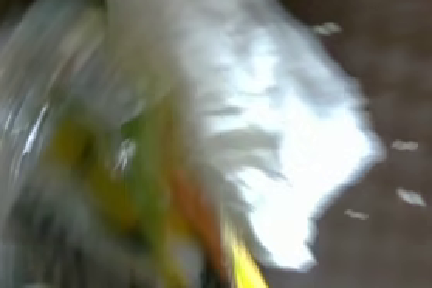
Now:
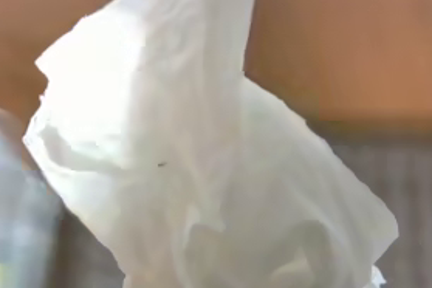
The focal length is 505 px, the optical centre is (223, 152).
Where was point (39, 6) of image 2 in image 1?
out of view
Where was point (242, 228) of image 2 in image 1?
moved
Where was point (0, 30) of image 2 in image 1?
out of view
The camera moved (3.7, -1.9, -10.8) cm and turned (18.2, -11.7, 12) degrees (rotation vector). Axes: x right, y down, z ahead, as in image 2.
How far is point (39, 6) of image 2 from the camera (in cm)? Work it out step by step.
Match in image 1: out of view, so can't triangulate
Depth ≈ 30.2 cm
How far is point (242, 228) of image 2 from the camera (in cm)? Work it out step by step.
Match in image 1: it moved, so can't triangulate
Depth ≈ 9.1 cm
